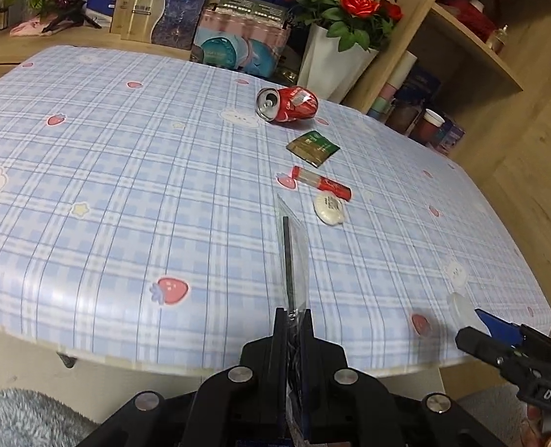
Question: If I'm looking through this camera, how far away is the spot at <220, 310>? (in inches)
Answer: About 8.8 inches

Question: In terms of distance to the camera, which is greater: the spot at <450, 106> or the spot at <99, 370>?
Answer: The spot at <450, 106>

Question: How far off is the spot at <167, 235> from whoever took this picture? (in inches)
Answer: About 10.0 inches

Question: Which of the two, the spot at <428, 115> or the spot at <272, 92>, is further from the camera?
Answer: The spot at <428, 115>

